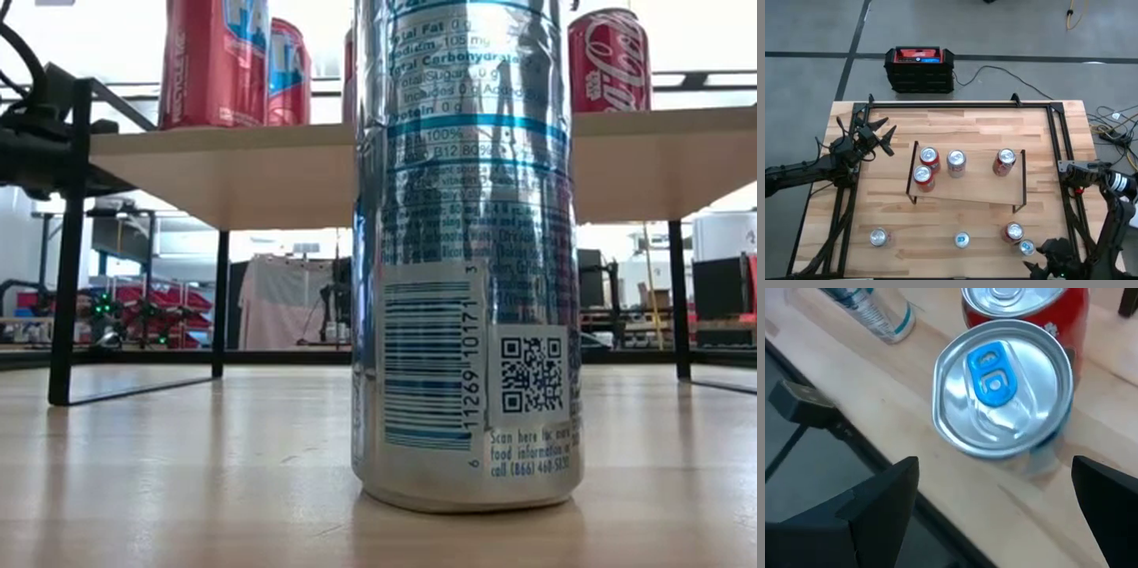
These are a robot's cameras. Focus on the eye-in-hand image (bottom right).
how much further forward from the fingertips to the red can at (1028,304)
26 millimetres ahead.
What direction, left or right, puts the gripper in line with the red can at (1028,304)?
Confirmed: right.
